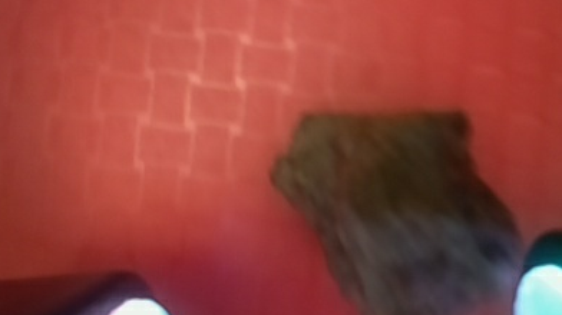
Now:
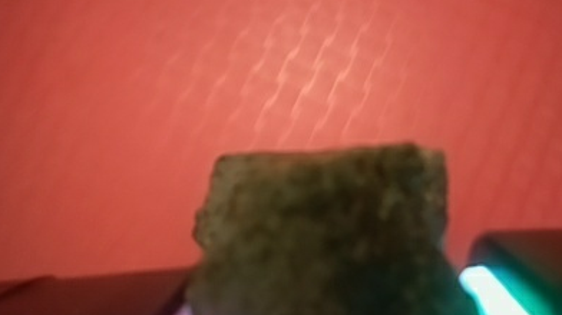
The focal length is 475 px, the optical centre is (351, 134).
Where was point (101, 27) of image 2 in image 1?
out of view
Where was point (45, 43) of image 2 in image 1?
out of view
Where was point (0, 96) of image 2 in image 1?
out of view
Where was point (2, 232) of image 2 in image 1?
out of view
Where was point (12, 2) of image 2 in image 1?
out of view
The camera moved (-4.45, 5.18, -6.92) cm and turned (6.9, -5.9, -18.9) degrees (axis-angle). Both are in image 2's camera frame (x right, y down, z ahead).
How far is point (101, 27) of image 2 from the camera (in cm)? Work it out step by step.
Same point in image 1: out of view, so can't triangulate
Depth ≈ 15.7 cm
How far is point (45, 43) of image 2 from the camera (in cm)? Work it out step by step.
Same point in image 1: out of view, so can't triangulate
Depth ≈ 15.6 cm
